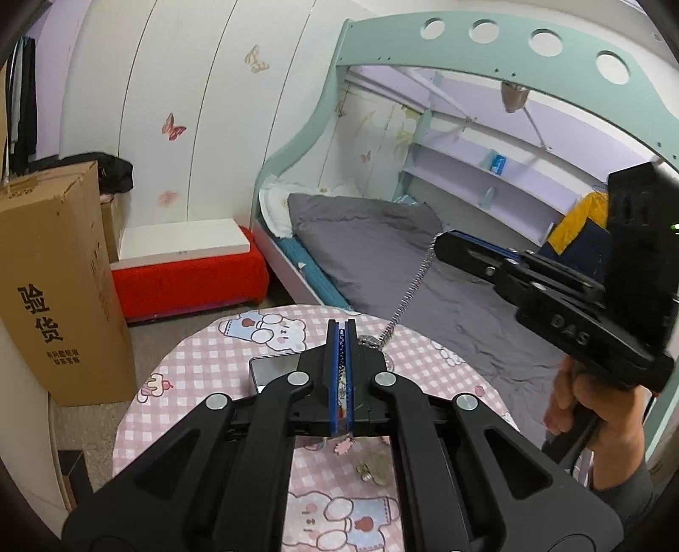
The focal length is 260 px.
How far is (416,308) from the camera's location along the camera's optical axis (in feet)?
2.934

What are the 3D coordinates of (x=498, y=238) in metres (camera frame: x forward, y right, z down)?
(1.454, 0.998, -0.149)

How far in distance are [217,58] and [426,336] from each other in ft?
4.710

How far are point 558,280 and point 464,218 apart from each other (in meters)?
1.710

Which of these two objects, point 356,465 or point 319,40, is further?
point 319,40

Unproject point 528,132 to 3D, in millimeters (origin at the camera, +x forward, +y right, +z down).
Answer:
(1183, 1168, -810)

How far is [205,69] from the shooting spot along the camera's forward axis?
82.8 centimetres

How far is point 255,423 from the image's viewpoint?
5.7 cm

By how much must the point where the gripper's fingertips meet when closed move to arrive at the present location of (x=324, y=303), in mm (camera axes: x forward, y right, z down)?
(824, -62, 119)

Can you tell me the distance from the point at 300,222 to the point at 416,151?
47.35 inches

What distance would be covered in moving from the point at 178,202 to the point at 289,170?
0.640 metres

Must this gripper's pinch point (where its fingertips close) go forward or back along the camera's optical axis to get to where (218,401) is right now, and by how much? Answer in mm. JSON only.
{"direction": "back", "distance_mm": 66}

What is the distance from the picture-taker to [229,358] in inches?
12.34

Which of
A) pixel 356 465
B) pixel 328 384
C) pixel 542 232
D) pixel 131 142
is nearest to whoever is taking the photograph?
pixel 328 384

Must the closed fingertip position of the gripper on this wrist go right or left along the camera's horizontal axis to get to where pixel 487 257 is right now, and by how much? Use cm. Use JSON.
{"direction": "right", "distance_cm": 8.1}

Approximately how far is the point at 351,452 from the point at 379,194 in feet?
6.081

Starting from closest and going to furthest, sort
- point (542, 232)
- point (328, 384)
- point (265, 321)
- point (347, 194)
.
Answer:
point (328, 384), point (265, 321), point (542, 232), point (347, 194)

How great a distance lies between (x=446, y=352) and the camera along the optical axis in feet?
1.443

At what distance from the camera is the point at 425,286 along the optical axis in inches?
40.21

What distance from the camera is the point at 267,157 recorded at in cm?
129.1

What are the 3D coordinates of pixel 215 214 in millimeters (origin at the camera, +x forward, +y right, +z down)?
(1289, -683, -257)

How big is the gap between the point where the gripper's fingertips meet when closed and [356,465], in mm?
221

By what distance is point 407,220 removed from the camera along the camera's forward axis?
155.0cm

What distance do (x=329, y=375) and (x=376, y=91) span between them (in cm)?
173.0

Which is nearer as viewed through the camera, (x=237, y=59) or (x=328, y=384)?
(x=328, y=384)

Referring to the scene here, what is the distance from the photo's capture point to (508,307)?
3.317 feet
